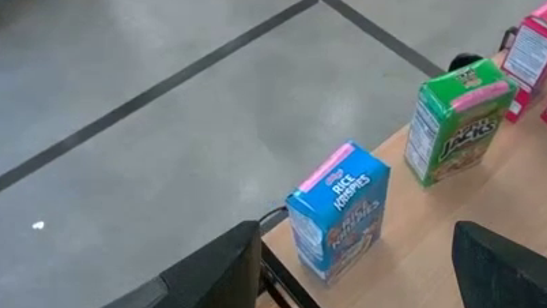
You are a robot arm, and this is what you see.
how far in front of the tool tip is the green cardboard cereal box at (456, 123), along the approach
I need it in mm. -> ~272 millimetres
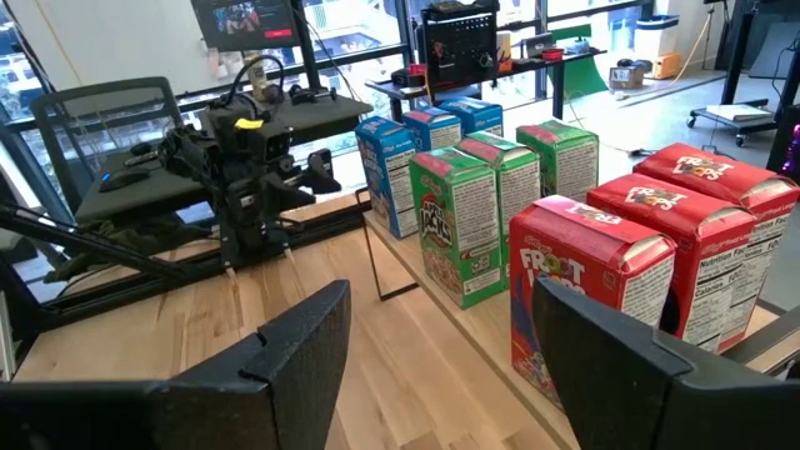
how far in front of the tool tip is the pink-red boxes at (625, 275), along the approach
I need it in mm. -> ~67 millimetres
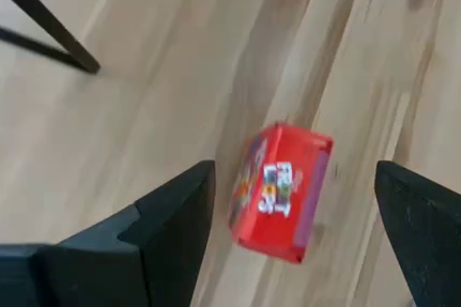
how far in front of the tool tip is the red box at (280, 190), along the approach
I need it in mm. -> ~70 millimetres
